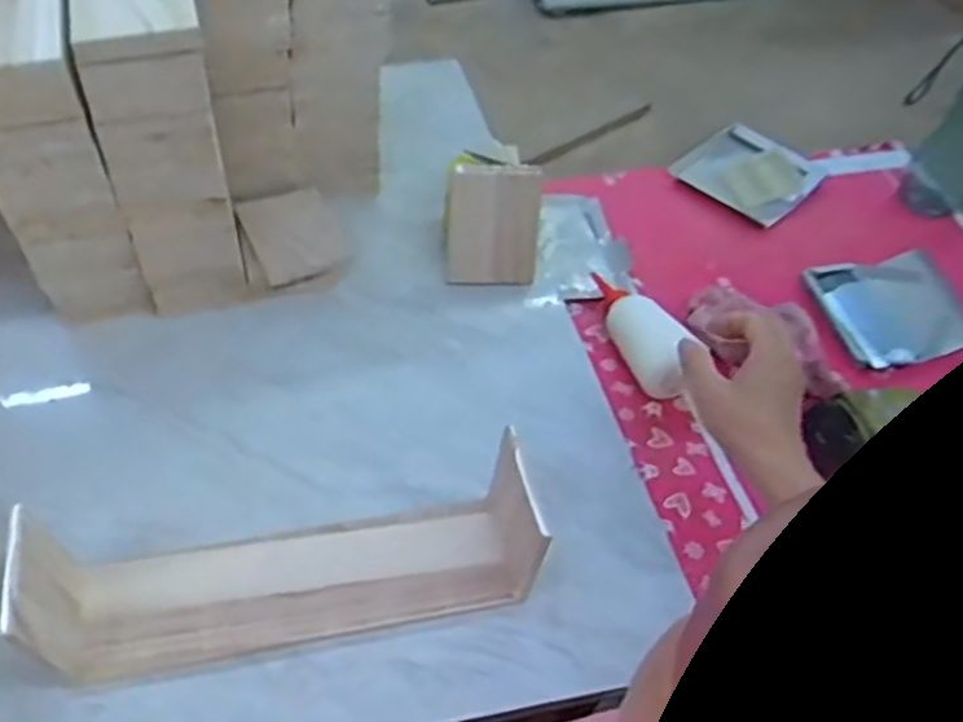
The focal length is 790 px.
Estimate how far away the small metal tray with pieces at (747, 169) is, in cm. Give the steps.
Endpoints: (668, 168), (826, 176)
Physical size ≈ 18.8 cm
Size in pixels = √((826 - 668)² + (176 - 168)²) = 158 px
Depth = focal length · physical size / size in pixels = 790 · 18.8 / 158 = 94.0 cm
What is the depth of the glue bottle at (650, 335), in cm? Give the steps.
Endpoints: (594, 272), (674, 398)
Physical size ≈ 14.4 cm
Size in pixels = √((674 - 594)² + (398 - 272)²) = 149 px
Depth = focal length · physical size / size in pixels = 790 · 14.4 / 149 = 76.3 cm
